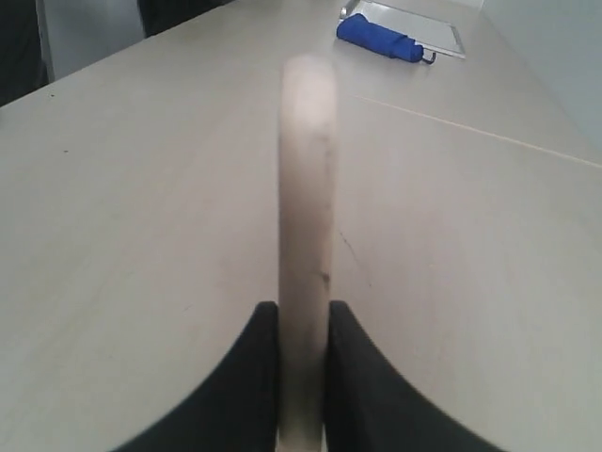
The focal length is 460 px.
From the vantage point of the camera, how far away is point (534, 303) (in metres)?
0.377

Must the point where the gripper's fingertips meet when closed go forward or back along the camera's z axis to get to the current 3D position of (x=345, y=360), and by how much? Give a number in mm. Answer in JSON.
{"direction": "back", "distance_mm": 32}

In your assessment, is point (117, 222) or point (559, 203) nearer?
point (117, 222)

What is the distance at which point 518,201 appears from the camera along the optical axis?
518mm

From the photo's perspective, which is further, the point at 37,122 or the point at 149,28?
the point at 149,28

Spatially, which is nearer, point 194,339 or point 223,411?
point 223,411

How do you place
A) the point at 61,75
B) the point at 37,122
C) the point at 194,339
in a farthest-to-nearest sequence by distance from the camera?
the point at 61,75 → the point at 37,122 → the point at 194,339

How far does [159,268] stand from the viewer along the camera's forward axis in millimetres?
319

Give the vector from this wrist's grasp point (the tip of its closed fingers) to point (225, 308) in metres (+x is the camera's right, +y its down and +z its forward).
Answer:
(-0.050, 0.031, 0.183)

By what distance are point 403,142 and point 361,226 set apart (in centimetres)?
20.6

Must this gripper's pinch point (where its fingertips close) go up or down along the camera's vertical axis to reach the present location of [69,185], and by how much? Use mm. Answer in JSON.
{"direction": "up", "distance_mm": 53}

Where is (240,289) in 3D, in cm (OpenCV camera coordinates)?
(-4.1, 5.6, 32.0)

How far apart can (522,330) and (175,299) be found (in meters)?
0.253

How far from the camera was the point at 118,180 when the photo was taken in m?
0.391

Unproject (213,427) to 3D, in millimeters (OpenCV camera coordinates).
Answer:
(-12, 31, 66)

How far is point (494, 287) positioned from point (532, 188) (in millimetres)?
220

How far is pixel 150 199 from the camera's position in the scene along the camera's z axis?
381 mm

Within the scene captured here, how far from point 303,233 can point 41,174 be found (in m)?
0.357

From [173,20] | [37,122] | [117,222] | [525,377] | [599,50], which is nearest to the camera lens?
[525,377]

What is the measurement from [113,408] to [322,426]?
175 millimetres

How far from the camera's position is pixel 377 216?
17.02 inches

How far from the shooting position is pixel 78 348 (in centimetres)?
25.9

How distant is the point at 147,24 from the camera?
121.8 cm

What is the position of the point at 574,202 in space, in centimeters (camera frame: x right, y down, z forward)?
(31.8, -0.7, 54.2)

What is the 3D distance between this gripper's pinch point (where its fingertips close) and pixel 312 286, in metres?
0.036

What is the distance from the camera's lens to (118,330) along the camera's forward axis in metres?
0.274

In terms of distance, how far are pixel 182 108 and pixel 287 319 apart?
0.474 meters
